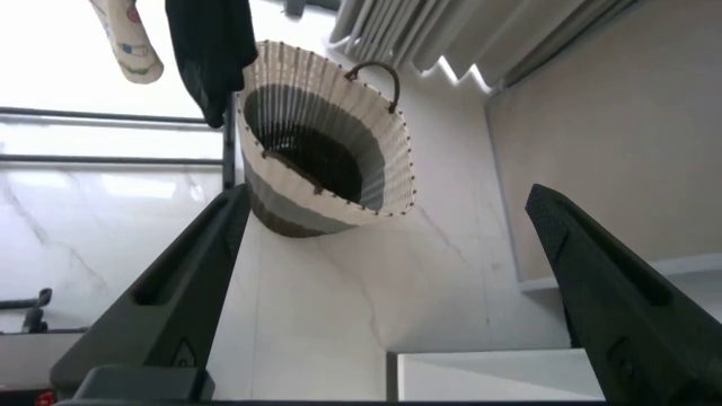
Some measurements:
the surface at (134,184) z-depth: 1.016 meters
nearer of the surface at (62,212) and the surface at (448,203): The surface at (62,212)
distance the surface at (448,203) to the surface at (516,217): 0.281 meters
